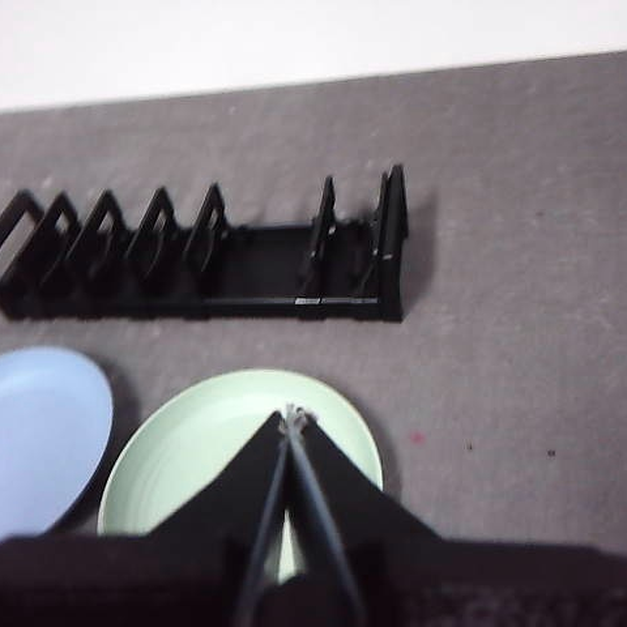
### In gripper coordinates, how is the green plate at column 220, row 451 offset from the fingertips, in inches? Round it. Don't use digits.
two inches to the left, eight inches down, eleven inches forward

